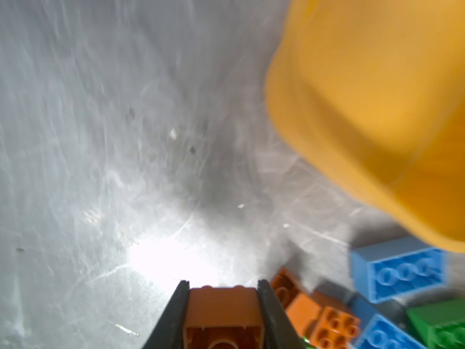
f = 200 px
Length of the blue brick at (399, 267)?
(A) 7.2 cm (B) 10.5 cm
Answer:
(A)
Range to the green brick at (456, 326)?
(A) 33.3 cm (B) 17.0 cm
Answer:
(B)
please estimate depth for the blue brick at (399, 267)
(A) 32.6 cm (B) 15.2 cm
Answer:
(B)
